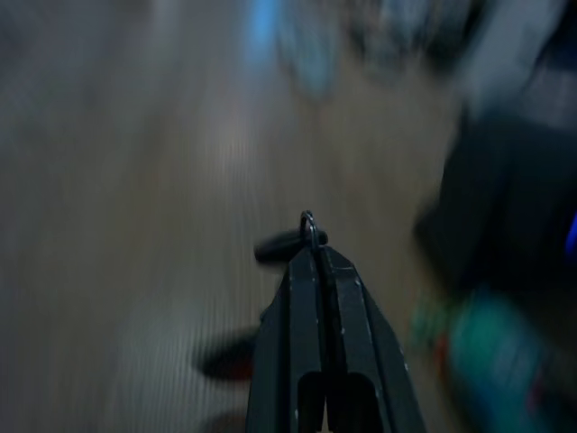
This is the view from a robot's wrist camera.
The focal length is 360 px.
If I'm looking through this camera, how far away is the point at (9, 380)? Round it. About 0.19 m.
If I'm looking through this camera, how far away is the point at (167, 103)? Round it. About 0.41 m.
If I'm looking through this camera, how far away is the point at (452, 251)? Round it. About 0.30 m.
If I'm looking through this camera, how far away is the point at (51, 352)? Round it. About 0.21 m.
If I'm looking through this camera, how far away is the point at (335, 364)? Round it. About 0.07 m.
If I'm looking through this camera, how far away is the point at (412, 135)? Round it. About 0.47 m.
